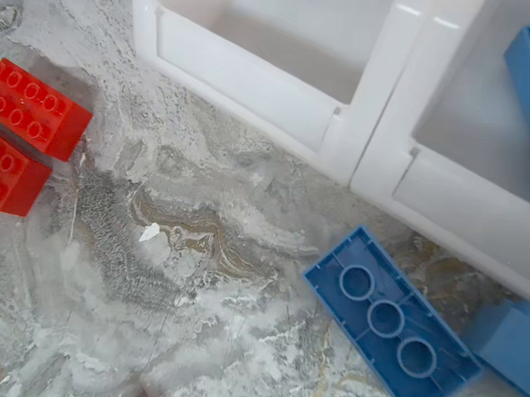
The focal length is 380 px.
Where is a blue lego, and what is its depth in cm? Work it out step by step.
Location: (423, 363)
Opposite edges: (358, 348), (423, 297)
Size in the image = sqrt((423 - 358)^2 + (348 - 297)^2) = 83 px
Physical size ≈ 3.1 cm
Depth = focal length * physical size / size in the image = 380 * 3.1 / 83 = 14.2 cm
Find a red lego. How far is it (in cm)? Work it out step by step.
Location: (41, 115)
Opposite edges: (16, 133), (47, 85)
Size in the image = sqrt((47 - 16)^2 + (133 - 85)^2) = 57 px
Physical size ≈ 3.1 cm
Depth = focal length * physical size / size in the image = 380 * 3.1 / 57 = 20.7 cm
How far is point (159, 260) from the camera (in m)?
0.200
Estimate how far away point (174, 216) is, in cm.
20.2
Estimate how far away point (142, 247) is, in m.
0.204
